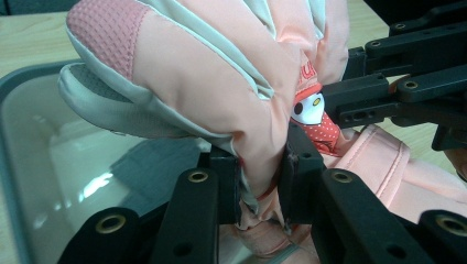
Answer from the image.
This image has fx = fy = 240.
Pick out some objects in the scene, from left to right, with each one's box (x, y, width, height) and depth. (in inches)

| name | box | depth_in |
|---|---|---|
| clear plastic container | [0, 62, 145, 202] | 9.7 |
| dark gray cloth | [111, 139, 89, 77] | 10.7 |

